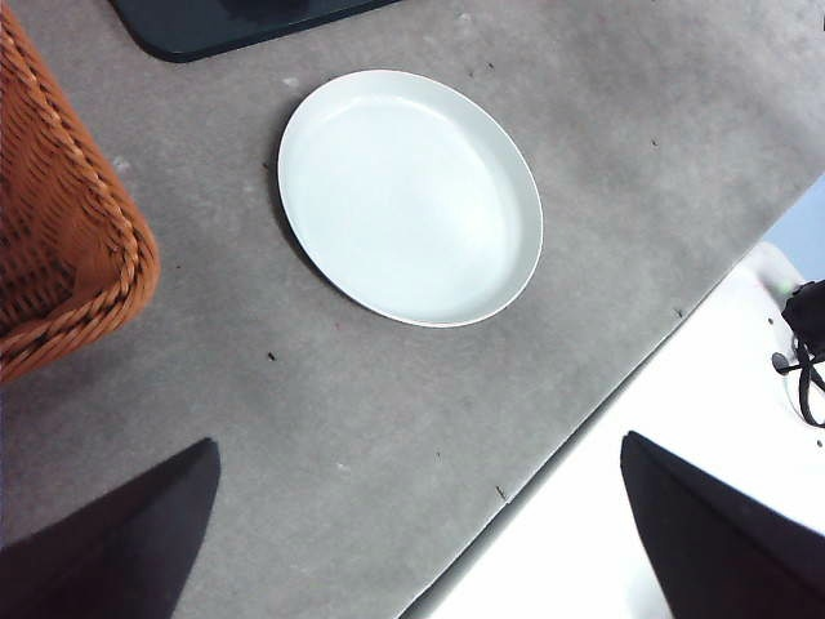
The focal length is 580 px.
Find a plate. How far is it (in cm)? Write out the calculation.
Position in the image: (409, 194)
Endpoints: (294, 112), (525, 285)
Apparent span = √((525 - 294)² + (285 - 112)²) = 289 px
Physical span ≈ 18.9 cm
Depth = focal length × physical span / apparent span = 580 × 18.9 / 289 = 37.9 cm
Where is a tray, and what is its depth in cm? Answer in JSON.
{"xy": [195, 26], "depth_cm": 37.3}
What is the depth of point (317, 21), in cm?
41.8
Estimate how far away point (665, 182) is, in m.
0.516
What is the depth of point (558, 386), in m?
0.400
